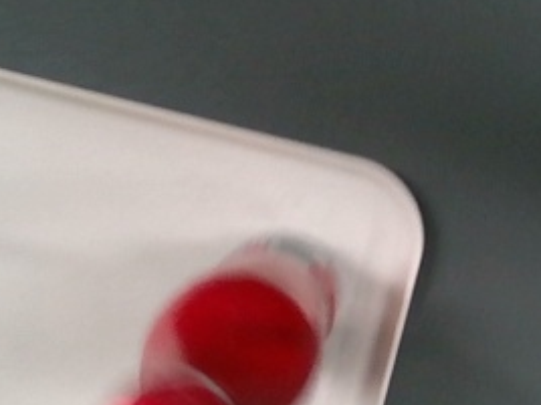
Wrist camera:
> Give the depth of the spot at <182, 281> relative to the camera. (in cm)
roughly 34.8 cm
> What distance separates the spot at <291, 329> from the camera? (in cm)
roughly 23.7 cm
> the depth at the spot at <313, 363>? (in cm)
roughly 24.3 cm
